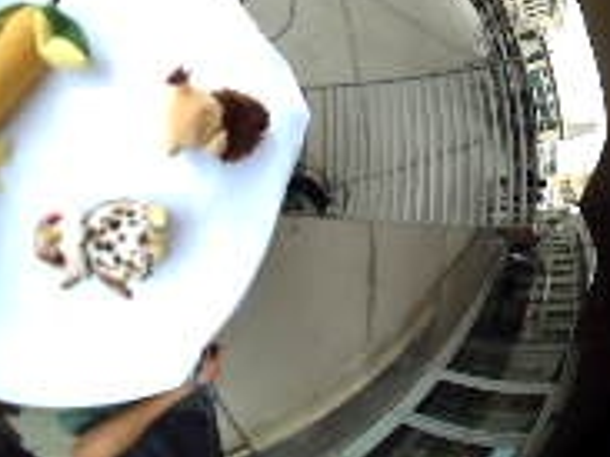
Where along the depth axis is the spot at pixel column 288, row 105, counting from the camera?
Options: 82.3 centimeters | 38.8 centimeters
38.8 centimeters
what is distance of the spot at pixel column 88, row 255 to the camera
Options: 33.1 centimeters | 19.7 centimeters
19.7 centimeters
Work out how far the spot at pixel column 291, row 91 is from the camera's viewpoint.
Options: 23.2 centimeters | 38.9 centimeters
38.9 centimeters
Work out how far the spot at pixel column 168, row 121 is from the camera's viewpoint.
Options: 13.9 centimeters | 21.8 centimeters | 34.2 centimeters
21.8 centimeters
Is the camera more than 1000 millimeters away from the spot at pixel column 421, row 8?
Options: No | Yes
Yes
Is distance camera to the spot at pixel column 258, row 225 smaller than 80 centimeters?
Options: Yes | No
Yes
